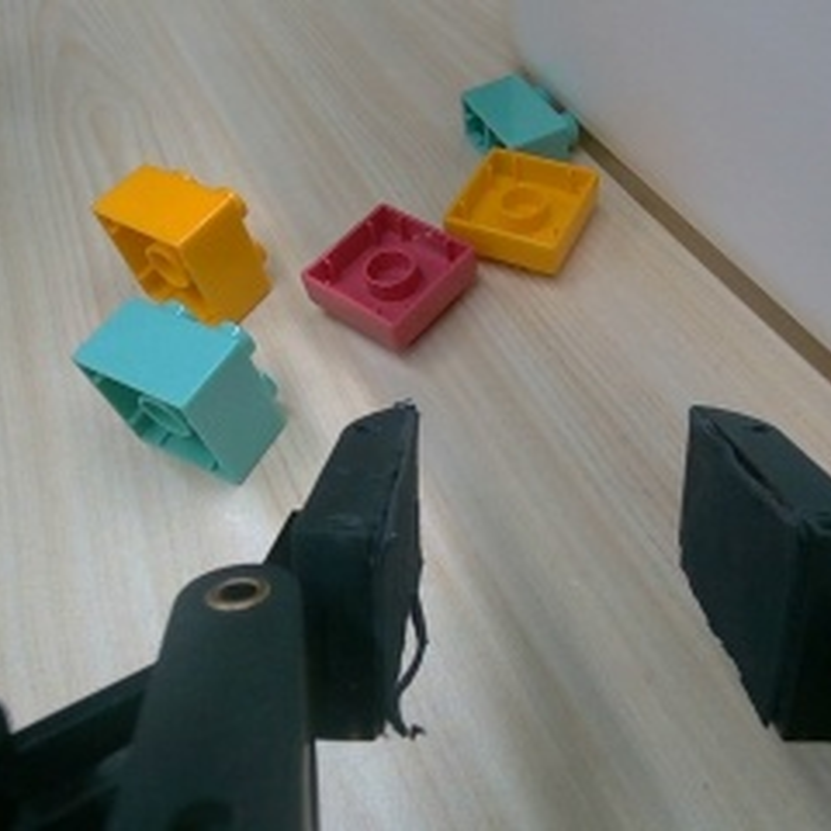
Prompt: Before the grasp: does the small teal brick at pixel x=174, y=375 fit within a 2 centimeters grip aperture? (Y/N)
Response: N.

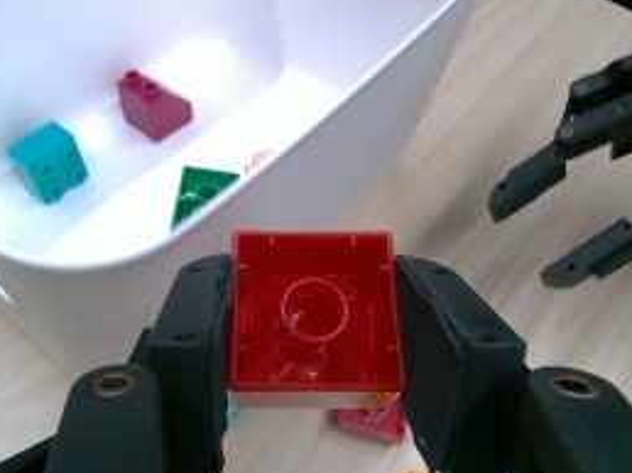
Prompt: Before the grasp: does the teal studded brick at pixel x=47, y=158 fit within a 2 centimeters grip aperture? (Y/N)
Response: N.

